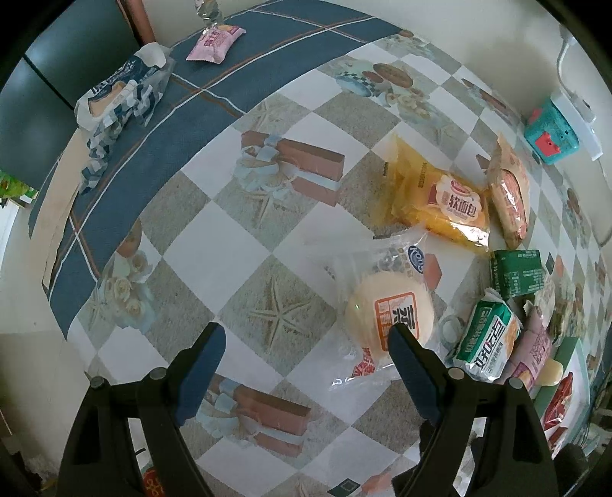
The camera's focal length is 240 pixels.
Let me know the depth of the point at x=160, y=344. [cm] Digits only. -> 15.8
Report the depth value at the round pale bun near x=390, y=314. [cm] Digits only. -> 12.1
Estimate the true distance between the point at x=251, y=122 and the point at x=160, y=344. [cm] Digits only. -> 21.5
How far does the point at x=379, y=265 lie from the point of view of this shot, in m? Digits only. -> 0.131
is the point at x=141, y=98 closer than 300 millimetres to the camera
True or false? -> True
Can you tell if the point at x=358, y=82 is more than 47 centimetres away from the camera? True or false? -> False
